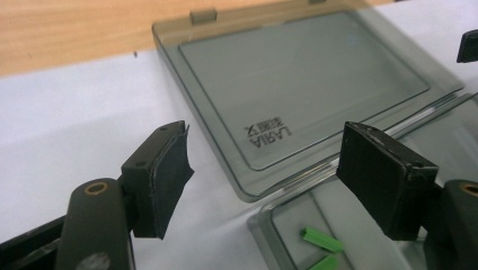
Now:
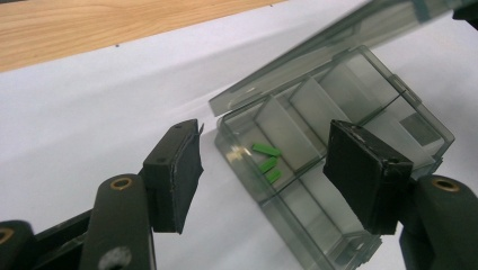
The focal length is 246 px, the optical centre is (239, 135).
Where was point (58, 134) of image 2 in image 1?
[26, 188]
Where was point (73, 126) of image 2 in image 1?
[52, 177]
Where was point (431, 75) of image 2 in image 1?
out of view
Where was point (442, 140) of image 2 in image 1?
out of view
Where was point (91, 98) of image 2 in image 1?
[86, 133]
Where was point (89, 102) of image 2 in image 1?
[82, 140]
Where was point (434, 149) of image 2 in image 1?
out of view
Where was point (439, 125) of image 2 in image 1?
out of view
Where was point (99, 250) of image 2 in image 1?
on the gripper
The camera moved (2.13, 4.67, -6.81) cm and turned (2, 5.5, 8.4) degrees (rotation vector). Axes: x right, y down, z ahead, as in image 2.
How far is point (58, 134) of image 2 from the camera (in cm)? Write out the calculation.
Match in image 1: (26, 188)
Lens distortion: small
With the camera's turn undone = (26, 188) rotated by (-2, -5.5, -8.4) degrees = (-10, 238)
Disparity in y = 238 - 134 = 104 px
Pixels from centre = 238 - 135 = 103 px
Depth = (focal length * move down - pixels from centre * move ahead) / disparity = (246 * 4.67 - 103 * (-6.81)) / 104 = (1148.82 - (-701.43)) / 104 = 1850.25 / 104 = 17.8 cm
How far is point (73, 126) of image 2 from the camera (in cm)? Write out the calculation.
Match in image 1: (52, 177)
Lens distortion: small
With the camera's turn undone = (52, 177) rotated by (-2, -5.5, -8.4) degrees = (20, 221)
Disparity in y = 221 - 126 = 95 px
Pixels from centre = 221 - 135 = 86 px
Depth = (focal length * move down - pixels from centre * move ahead) / disparity = (246 * 4.67 - 86 * (-6.81)) / 95 = (1148.82 - (-585.66)) / 95 = 1734.48 / 95 = 18.3 cm
